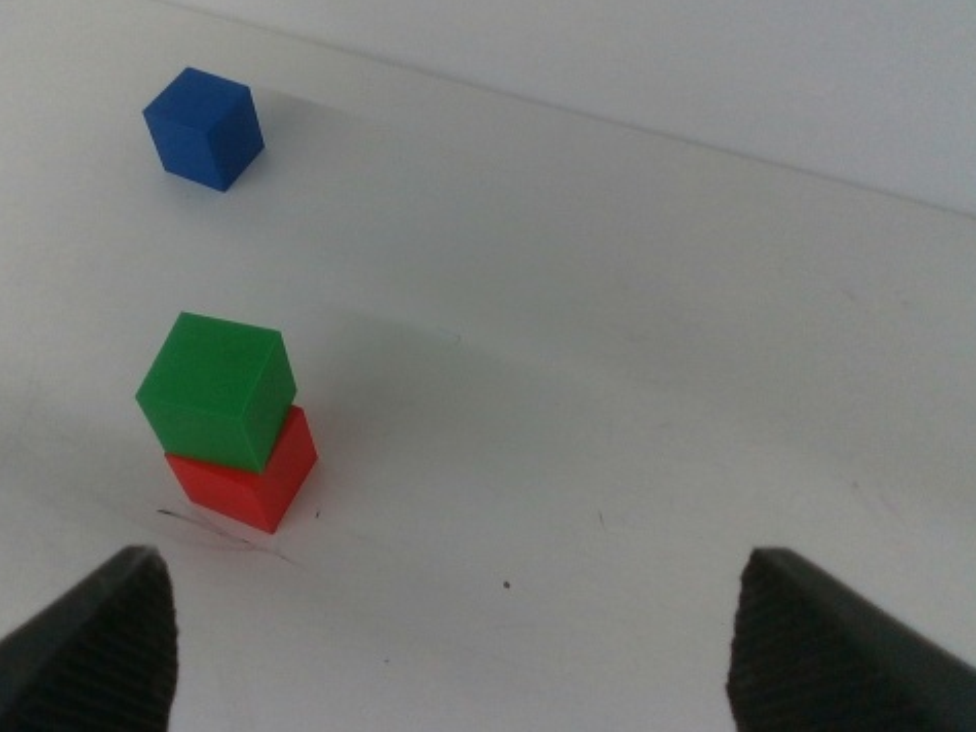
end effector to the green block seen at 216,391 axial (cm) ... 28
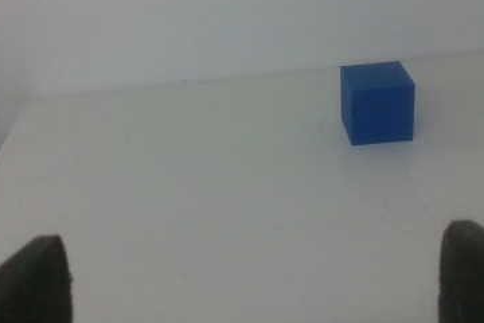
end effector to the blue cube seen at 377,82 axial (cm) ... 36
